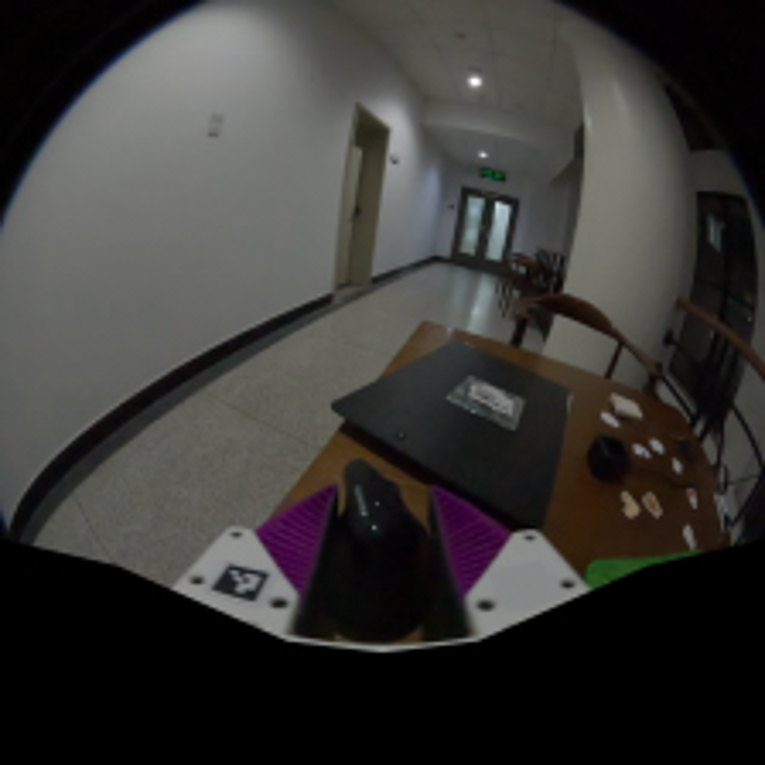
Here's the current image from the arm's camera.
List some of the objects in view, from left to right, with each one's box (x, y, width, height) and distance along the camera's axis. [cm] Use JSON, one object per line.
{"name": "black mat", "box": [331, 342, 239, 187], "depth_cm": 24.3}
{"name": "clear plastic bag", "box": [447, 376, 79, 54], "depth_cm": 35.1}
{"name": "wooden chair", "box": [509, 294, 154, 102], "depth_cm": 102.0}
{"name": "black round object", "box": [587, 437, 45, 45], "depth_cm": 24.8}
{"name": "small white piece", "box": [611, 393, 31, 27], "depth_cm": 38.0}

